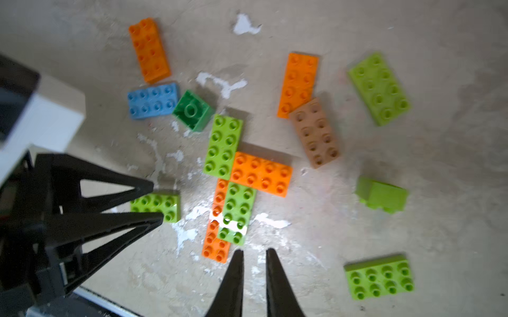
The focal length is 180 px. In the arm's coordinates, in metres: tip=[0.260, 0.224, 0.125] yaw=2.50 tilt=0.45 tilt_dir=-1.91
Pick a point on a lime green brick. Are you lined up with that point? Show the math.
Lime green brick: pixel (154, 203)
Going straight down, the gripper lands at: (268, 199)
Gap right in the image: about -0.139 m
Gap up in the image: about -0.006 m
Image right, in the arm's axes = (cos(yaw), sin(yaw)) = (cos(2.50), sin(2.50)) = (-0.801, 0.598)
Image up, in the arm's axes = (-sin(yaw), cos(yaw)) = (-0.598, -0.801)
Move = gap right * image right + gap up * image up = -0.139 * (-0.801, 0.598) + (-0.006) * (-0.598, -0.801) = (0.115, -0.078) m
New position = tip + move = (0.260, 0.224) + (0.115, -0.078) = (0.375, 0.146) m
Length of the move = sqrt(0.115^2 + (-0.078)^2) = 0.139 m
Lined up (within 0.02 m)? 0.139 >= 0.02, so no
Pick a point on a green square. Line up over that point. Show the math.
Green square: pixel (373, 77)
Going straight down, the gripper lands at: (268, 199)
Gap right in the image: about 0.106 m
Gap up in the image: about 0.123 m
Image right, in the arm's axes = (cos(yaw), sin(yaw)) = (cos(2.50), sin(2.50)) = (-0.801, 0.598)
Image up, in the arm's axes = (-sin(yaw), cos(yaw)) = (-0.598, -0.801)
Move = gap right * image right + gap up * image up = 0.106 * (-0.801, 0.598) + 0.123 * (-0.598, -0.801) = (-0.158, -0.035) m
New position = tip + move = (0.260, 0.224) + (-0.158, -0.035) = (0.102, 0.189) m
Length of the move = sqrt((-0.158)^2 + (-0.035)^2) = 0.162 m
Lined up before moving (within 0.02 m)? 0.162 >= 0.02, so no
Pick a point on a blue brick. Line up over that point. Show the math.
Blue brick: pixel (152, 101)
Going straight down, the gripper lands at: (268, 199)
Gap right in the image: about -0.137 m
Gap up in the image: about 0.108 m
Image right, in the arm's axes = (cos(yaw), sin(yaw)) = (cos(2.50), sin(2.50)) = (-0.801, 0.598)
Image up, in the arm's axes = (-sin(yaw), cos(yaw)) = (-0.598, -0.801)
Move = gap right * image right + gap up * image up = -0.137 * (-0.801, 0.598) + 0.108 * (-0.598, -0.801) = (0.045, -0.168) m
New position = tip + move = (0.260, 0.224) + (0.045, -0.168) = (0.305, 0.056) m
Length of the move = sqrt(0.045^2 + (-0.168)^2) = 0.174 m
Lined up before moving (within 0.02 m)? 0.174 >= 0.02, so no
